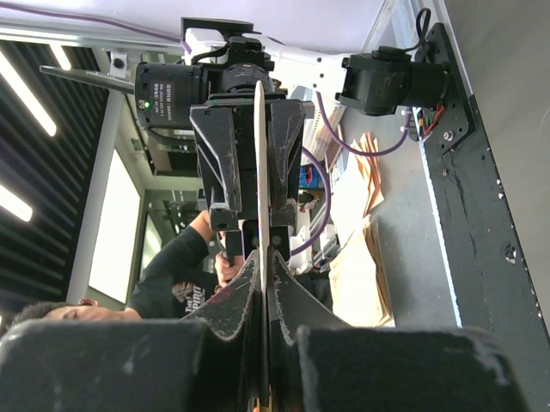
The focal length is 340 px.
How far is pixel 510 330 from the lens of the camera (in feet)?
1.19

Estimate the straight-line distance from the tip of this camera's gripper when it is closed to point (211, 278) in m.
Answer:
1.19

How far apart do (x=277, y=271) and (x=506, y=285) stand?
0.36 m

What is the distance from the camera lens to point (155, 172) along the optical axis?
15.862 ft

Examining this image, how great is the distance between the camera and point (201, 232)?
129.0 cm

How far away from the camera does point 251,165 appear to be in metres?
0.23

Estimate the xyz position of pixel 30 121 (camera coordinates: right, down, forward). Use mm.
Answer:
(-2466, -884, 3357)

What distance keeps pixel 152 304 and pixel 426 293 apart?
93.4 cm

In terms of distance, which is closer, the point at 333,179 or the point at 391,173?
the point at 391,173

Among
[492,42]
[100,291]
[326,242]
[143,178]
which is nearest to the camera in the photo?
[492,42]

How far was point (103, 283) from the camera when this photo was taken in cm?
418.1

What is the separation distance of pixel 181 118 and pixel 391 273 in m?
0.49

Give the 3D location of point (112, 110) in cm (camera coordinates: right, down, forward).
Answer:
(-219.8, -133.4, 451.5)

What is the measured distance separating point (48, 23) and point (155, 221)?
436.1 centimetres

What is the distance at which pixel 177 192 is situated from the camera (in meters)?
4.92

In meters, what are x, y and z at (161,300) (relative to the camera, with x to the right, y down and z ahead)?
(-0.393, 0.320, 1.168)

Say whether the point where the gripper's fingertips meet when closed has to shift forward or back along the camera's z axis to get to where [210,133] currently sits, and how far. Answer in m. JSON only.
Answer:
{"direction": "forward", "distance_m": 0.046}

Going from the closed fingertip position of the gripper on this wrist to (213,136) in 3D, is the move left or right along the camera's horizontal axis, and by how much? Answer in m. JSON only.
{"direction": "left", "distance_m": 0.032}

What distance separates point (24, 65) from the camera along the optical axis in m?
3.26

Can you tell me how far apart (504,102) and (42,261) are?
420.6cm

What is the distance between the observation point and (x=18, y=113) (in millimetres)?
3217

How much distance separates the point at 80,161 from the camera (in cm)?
411.4

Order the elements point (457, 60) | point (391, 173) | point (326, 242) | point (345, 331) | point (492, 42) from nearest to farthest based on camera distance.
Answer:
point (345, 331) < point (492, 42) < point (457, 60) < point (391, 173) < point (326, 242)

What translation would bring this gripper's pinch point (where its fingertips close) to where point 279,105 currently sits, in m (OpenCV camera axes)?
(0.007, -0.084, 0.058)

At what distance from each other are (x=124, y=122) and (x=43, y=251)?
211.6cm

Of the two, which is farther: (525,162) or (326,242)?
(326,242)

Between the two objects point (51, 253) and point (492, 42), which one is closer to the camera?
point (492, 42)
